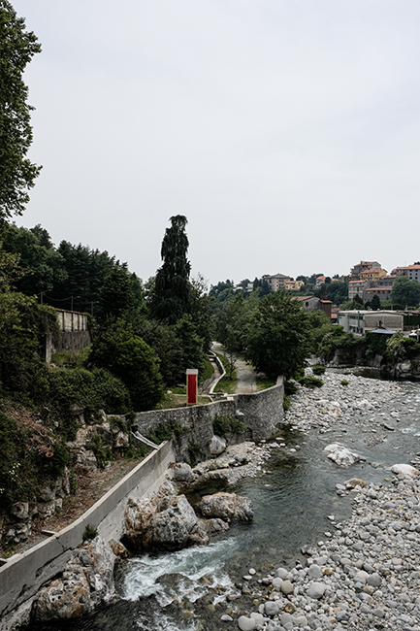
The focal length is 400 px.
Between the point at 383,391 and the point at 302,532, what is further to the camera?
the point at 383,391

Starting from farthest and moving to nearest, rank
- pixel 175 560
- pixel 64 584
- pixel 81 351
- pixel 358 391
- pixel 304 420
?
pixel 358 391
pixel 304 420
pixel 81 351
pixel 175 560
pixel 64 584

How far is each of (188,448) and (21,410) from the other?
868 centimetres

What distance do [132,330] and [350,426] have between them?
1598cm

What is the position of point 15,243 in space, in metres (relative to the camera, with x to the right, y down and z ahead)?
(-18.94, -7.02, 38.53)

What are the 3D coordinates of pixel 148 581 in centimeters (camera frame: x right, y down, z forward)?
(-171, 743, 1111)

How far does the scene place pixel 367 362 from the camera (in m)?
56.4

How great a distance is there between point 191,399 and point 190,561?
9585 millimetres

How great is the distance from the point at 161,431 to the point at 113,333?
557cm

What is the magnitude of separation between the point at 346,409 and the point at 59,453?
968 inches

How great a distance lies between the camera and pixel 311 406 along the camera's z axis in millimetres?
31016

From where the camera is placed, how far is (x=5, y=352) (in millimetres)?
14055

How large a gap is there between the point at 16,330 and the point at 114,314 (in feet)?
45.5

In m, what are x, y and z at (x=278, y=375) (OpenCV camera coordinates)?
(5.70, 4.94, 32.81)

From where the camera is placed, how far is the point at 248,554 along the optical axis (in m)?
12.5

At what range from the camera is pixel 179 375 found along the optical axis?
28500 millimetres

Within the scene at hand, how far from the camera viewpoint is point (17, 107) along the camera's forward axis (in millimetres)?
13055

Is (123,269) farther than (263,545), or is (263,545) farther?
(123,269)

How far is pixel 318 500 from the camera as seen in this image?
1614 centimetres

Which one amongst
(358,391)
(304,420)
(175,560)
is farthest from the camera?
(358,391)

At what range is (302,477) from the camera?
1848cm

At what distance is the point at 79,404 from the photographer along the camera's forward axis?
15.4m

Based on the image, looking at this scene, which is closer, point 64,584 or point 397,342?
point 64,584
